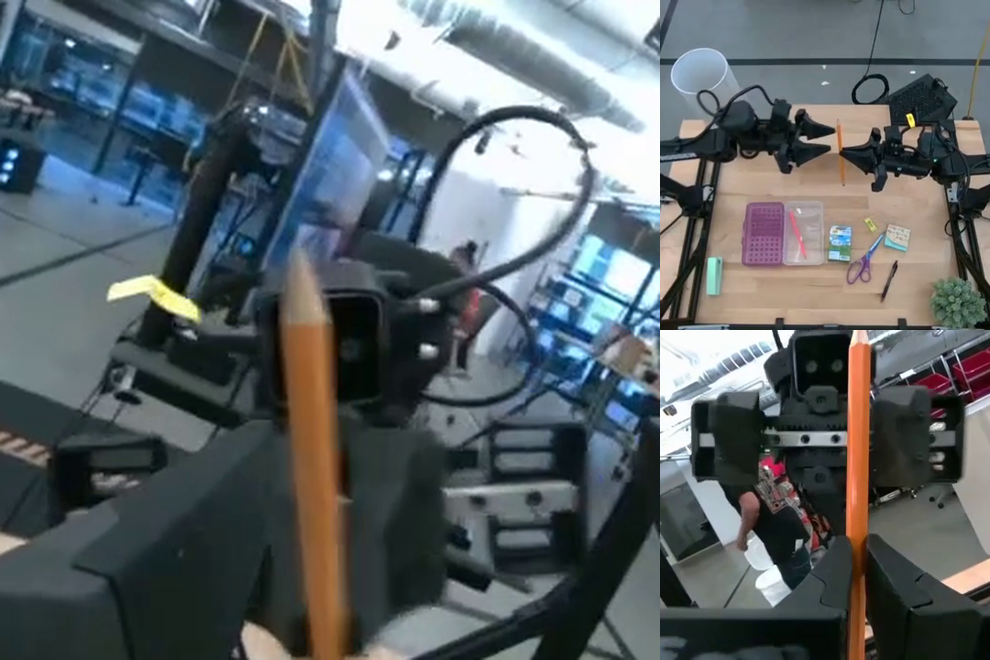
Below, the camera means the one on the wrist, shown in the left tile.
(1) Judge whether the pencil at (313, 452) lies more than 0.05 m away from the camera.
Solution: yes
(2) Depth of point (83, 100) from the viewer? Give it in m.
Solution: 5.27 m
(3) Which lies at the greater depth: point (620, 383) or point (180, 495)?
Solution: point (620, 383)
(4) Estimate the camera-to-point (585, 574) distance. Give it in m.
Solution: 0.60 m
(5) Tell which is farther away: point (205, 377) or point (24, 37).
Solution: point (24, 37)
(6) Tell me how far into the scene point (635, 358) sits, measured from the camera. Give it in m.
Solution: 4.44 m
